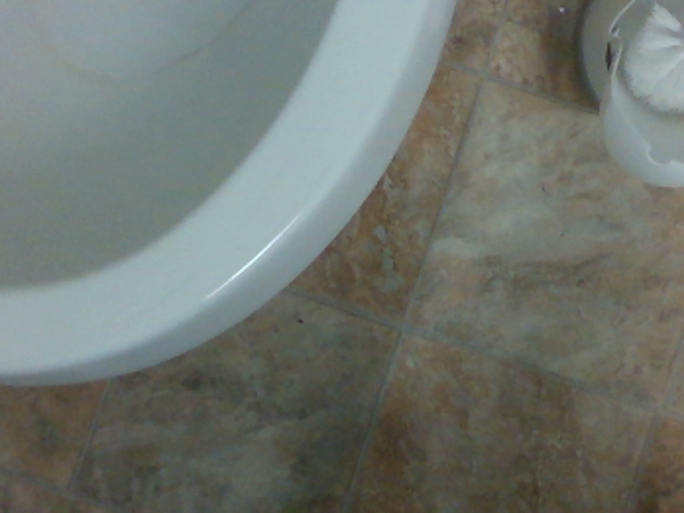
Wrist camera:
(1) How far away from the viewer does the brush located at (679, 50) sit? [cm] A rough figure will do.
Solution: 77 centimetres
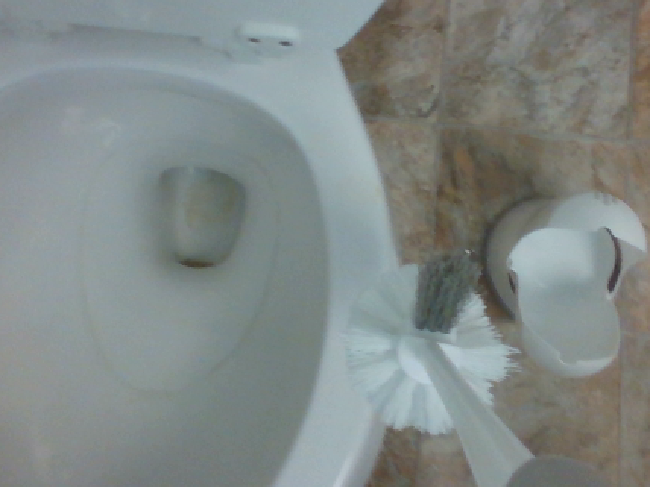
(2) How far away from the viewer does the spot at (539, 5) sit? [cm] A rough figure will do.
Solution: 97 centimetres
